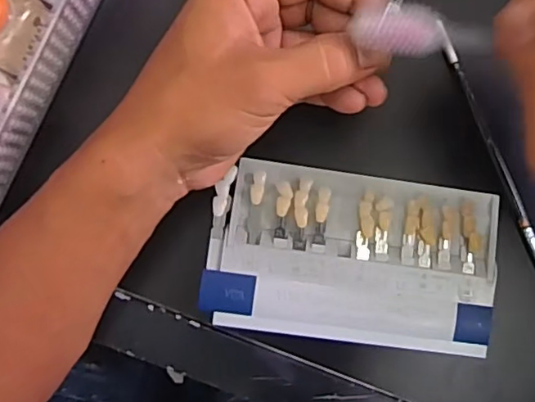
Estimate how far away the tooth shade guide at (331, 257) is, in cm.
35.4
